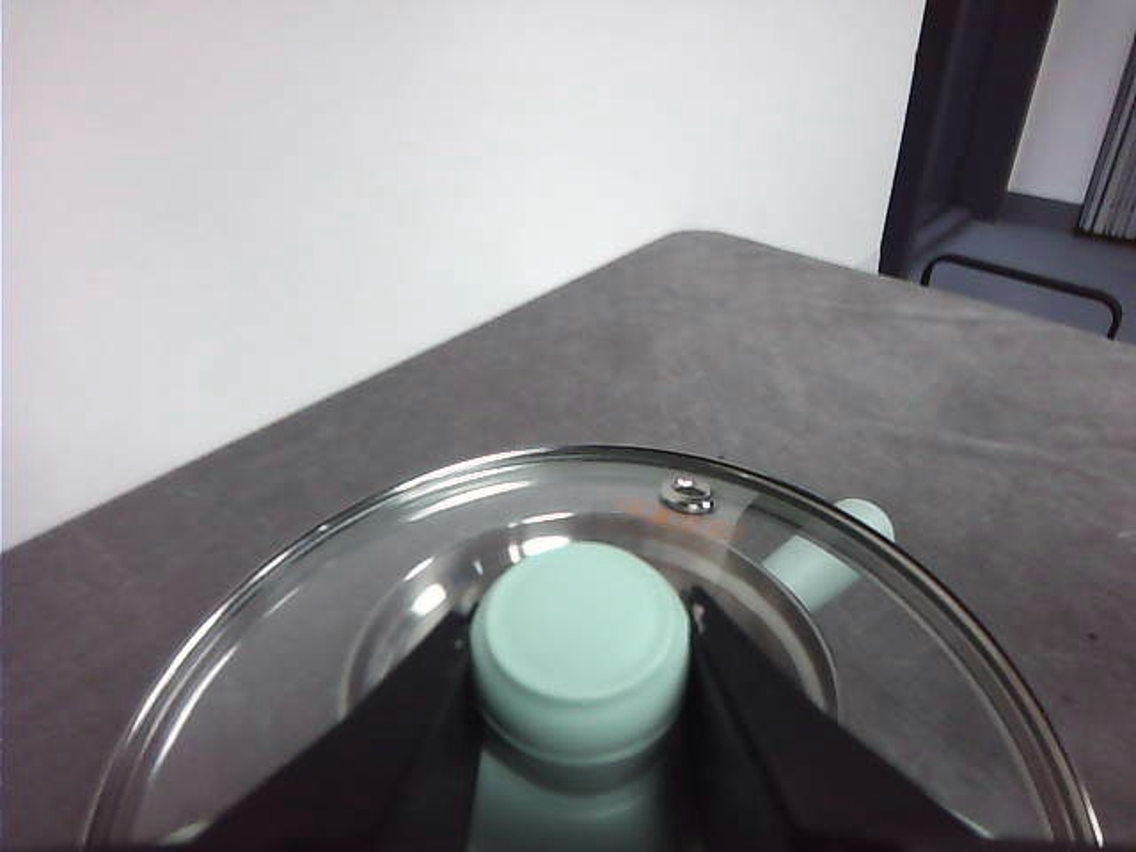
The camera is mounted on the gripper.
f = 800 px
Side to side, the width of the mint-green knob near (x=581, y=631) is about 2.7cm.
